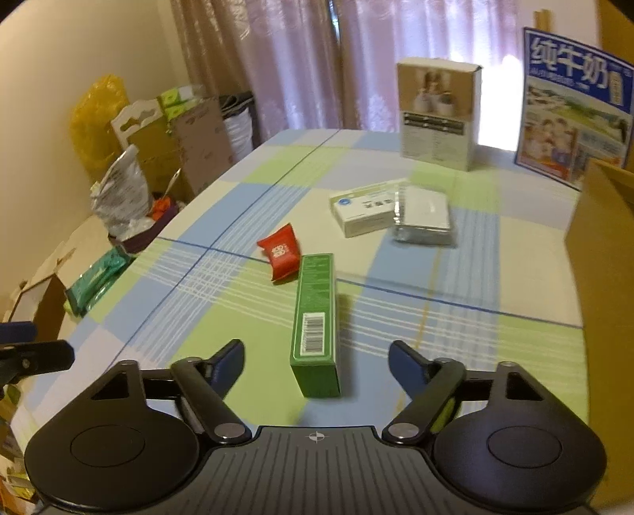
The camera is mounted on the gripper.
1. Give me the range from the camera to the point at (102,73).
35.4 in
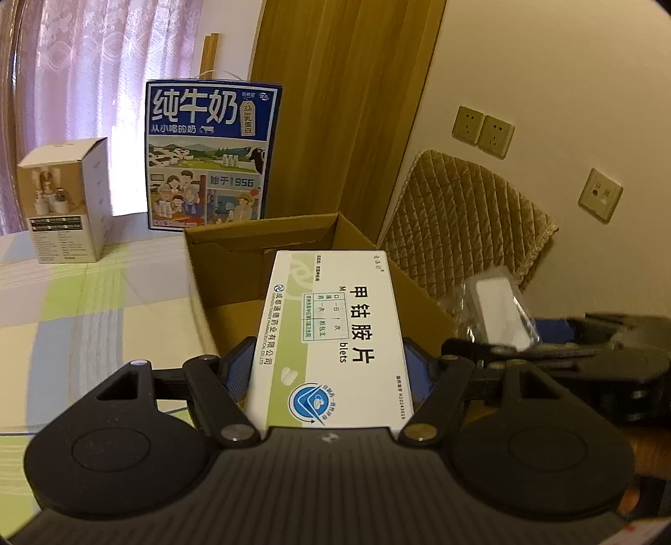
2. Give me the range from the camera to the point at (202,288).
14.0 in
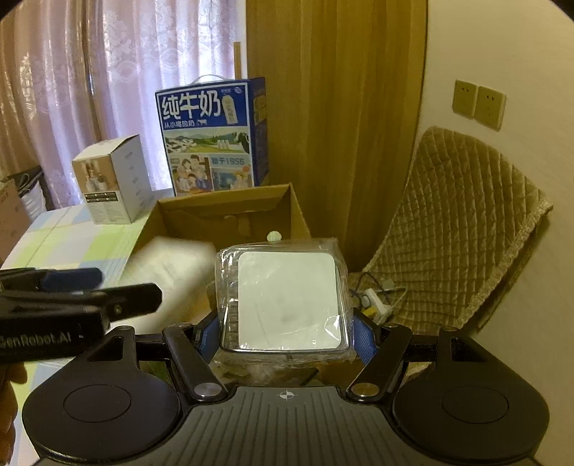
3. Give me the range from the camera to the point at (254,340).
4.4 in
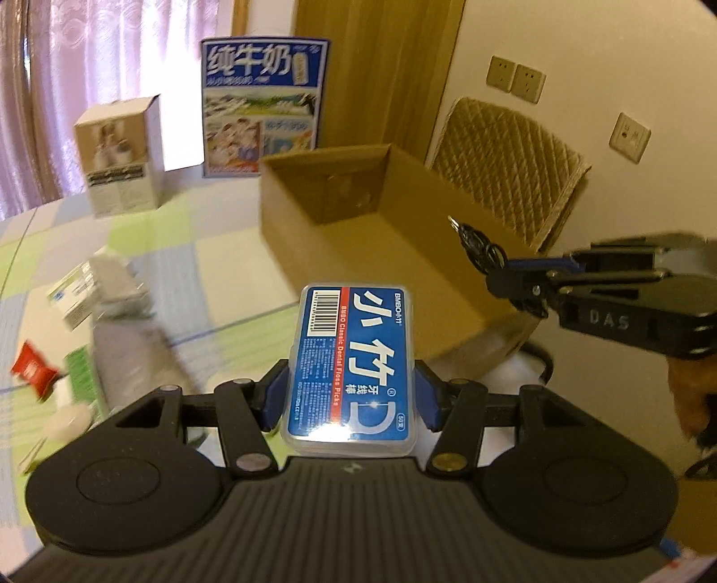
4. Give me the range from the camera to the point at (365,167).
18.5 in
